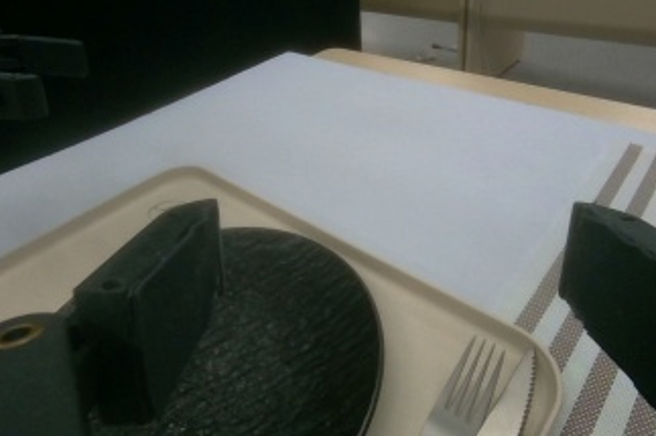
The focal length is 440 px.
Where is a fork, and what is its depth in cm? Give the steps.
Pixel: (464, 404)
Edges: (446, 383), (490, 407)
Span in the image = √((490 - 446)² + (407 - 383)²) = 50 px
Physical span ≈ 2.4 cm
Depth = focal length · physical span / span in the image = 440 · 2.4 / 50 = 21.1 cm
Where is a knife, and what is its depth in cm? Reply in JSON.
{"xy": [510, 400], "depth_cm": 21.8}
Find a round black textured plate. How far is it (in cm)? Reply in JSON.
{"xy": [281, 378], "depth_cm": 23.9}
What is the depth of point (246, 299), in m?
0.284
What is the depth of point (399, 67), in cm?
63.2
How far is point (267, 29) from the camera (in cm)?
125.0
